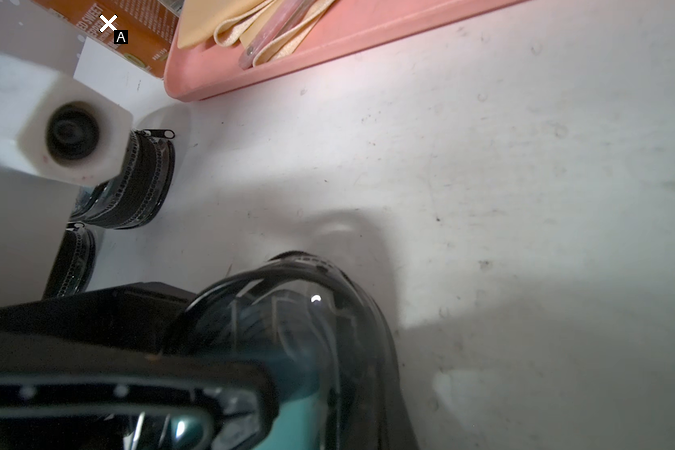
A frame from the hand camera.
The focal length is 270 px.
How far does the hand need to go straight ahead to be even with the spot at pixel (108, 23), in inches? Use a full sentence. Ignoring sideways offset, the spot at pixel (108, 23) is ahead of the fingertips along the approach axis by 6.8 inches.
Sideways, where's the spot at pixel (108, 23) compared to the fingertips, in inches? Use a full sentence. For the fingers to line up with the spot at pixel (108, 23), the hand should shift 7.8 inches left.
